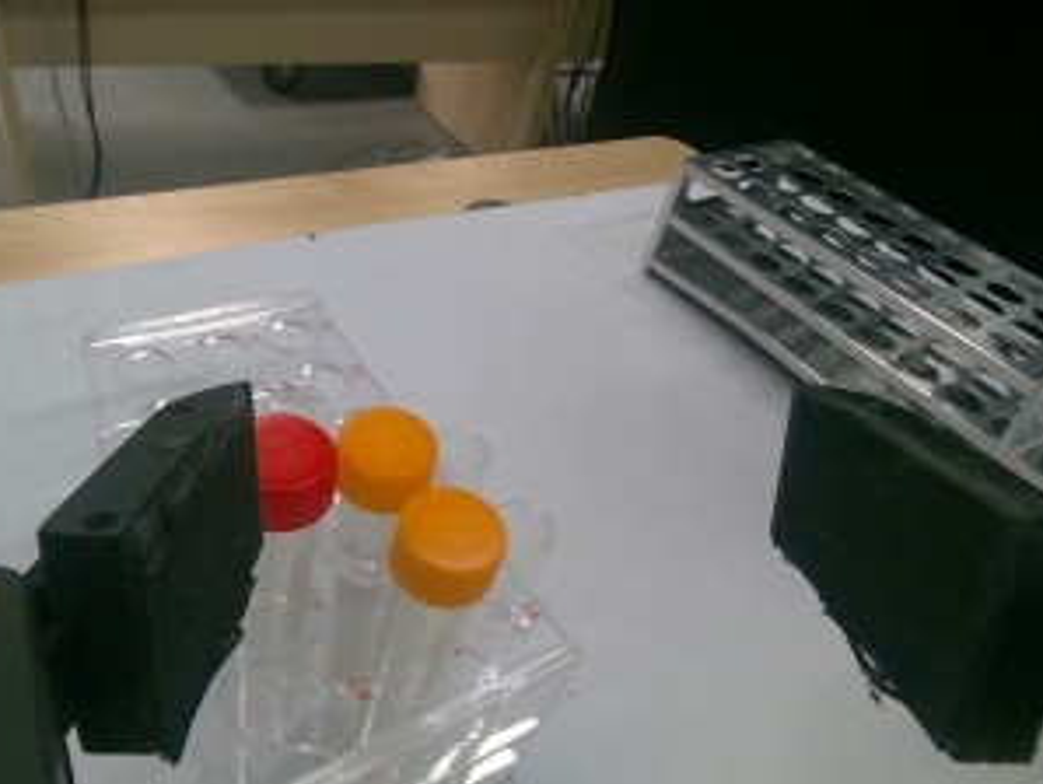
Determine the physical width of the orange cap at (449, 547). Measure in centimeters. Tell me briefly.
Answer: 2.0 cm or so.
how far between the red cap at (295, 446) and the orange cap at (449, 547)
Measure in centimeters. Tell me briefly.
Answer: Straight line: 3.4 cm.
